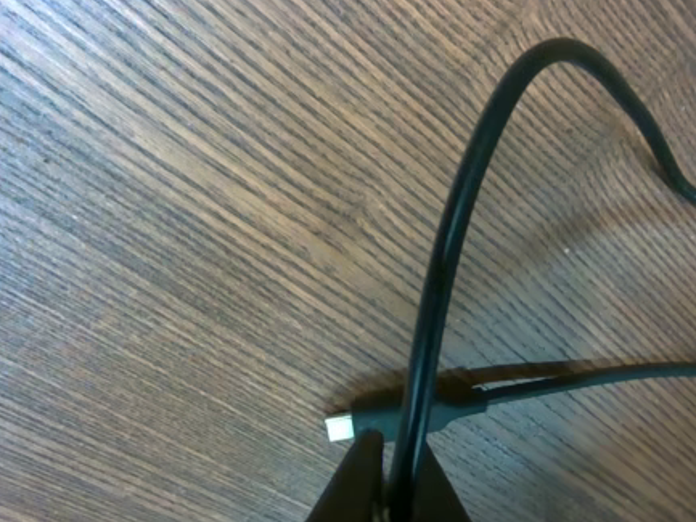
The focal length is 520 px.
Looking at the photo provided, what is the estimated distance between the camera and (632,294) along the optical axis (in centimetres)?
13.5

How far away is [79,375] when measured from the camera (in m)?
0.121

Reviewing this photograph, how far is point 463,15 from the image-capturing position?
109 mm

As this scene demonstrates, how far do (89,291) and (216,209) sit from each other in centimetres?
3.2

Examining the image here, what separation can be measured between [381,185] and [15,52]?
2.89 inches

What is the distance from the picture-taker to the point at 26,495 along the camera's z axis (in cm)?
12.7

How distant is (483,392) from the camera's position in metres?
0.136

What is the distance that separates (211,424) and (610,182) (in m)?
0.115

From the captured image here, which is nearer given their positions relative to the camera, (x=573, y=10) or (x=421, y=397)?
(x=421, y=397)

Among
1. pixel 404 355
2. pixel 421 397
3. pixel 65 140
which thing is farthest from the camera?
pixel 404 355

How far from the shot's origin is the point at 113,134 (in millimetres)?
107

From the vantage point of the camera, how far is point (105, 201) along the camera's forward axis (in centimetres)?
11.1

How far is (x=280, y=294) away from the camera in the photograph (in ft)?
0.399

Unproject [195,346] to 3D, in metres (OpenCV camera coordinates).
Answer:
(-0.035, 0.020, 0.122)

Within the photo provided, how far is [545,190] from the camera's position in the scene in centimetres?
12.3

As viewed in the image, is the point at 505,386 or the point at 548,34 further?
the point at 505,386

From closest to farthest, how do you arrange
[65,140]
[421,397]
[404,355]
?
[421,397]
[65,140]
[404,355]

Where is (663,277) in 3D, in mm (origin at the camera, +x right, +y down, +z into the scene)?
(86, 4, 135)

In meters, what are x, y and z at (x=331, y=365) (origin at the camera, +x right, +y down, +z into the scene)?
(-0.004, 0.026, 0.129)

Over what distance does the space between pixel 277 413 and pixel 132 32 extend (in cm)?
8.8

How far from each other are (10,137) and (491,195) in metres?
0.100

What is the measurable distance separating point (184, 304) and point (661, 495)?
158 mm
